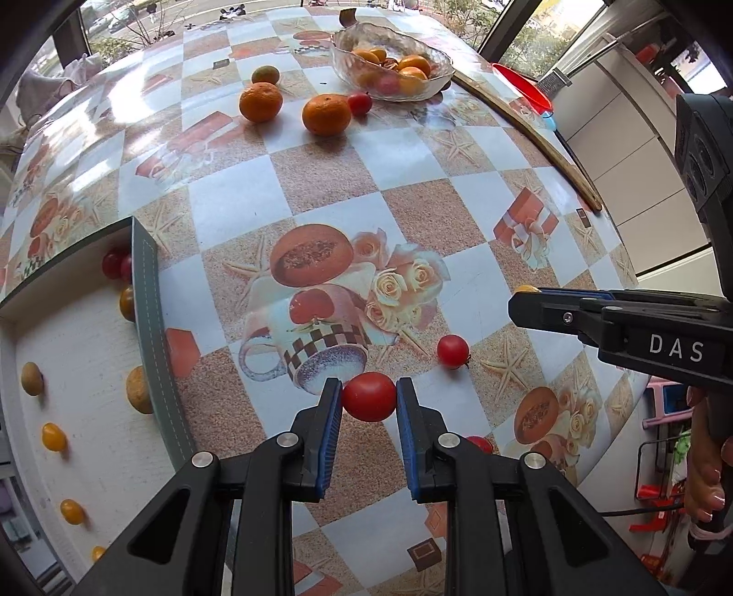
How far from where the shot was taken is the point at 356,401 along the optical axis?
11.1 centimetres

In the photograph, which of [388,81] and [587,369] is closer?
[388,81]

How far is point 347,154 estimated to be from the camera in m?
0.197

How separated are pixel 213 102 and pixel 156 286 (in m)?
0.190

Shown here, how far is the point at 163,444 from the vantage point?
12.3cm

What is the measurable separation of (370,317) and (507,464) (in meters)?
0.120

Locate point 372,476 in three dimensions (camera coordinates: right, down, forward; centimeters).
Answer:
(0.2, 9.9, 15.2)

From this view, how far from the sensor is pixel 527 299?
128 millimetres

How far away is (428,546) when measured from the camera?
14.3cm

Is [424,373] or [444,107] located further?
[444,107]

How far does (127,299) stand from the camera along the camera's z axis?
0.120 m

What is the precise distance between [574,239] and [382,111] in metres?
0.237

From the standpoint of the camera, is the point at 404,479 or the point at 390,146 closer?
the point at 404,479

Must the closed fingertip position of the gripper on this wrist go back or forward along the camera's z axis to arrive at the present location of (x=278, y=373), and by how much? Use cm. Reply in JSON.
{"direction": "forward", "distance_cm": 2.4}

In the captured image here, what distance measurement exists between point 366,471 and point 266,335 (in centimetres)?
10.1

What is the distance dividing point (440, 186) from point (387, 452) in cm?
20.0

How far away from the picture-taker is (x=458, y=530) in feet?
0.150

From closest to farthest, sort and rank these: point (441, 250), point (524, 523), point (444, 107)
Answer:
1. point (524, 523)
2. point (441, 250)
3. point (444, 107)

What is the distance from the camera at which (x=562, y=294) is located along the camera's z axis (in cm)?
11.2

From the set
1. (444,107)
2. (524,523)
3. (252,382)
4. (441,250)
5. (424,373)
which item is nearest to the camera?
(524,523)

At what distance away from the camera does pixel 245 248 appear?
0.164 meters

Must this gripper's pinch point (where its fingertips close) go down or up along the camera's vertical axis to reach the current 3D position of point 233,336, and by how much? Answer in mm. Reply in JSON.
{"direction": "up", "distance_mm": 21}

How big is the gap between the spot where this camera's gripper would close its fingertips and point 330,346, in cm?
4.3

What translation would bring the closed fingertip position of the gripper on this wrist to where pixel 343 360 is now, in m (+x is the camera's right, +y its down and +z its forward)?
(-0.015, -0.007, 0.034)

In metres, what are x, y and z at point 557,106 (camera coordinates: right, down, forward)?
(1.077, -1.185, 1.018)

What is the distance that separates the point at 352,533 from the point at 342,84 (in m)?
0.382

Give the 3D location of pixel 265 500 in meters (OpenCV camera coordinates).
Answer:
(-0.024, 0.044, 0.053)
